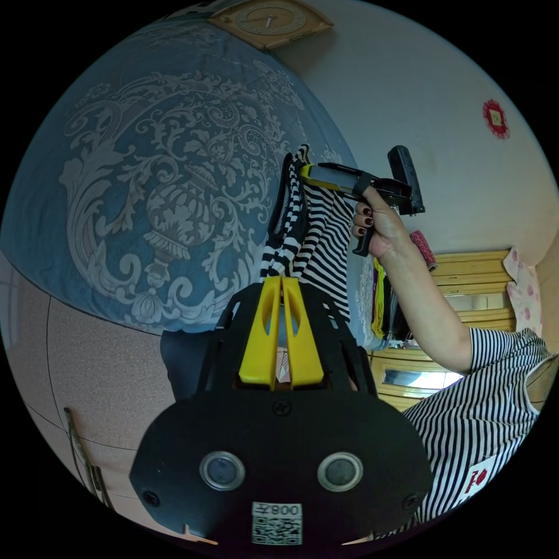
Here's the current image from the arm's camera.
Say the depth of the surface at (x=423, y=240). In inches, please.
It's roughly 66.2 inches from the lens.
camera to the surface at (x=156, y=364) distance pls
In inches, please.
About 32.0 inches from the camera.
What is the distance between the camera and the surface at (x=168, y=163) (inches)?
7.3 inches.
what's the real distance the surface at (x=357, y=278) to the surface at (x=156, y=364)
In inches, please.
About 55.8 inches, straight-line.
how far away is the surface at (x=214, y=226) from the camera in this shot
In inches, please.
Close to 10.2 inches.
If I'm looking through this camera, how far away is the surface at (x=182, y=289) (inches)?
Estimated at 8.4 inches.
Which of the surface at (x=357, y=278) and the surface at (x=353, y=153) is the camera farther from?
The surface at (x=353, y=153) is further.
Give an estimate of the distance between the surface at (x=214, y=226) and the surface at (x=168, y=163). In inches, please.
Straight line: 5.6 inches.
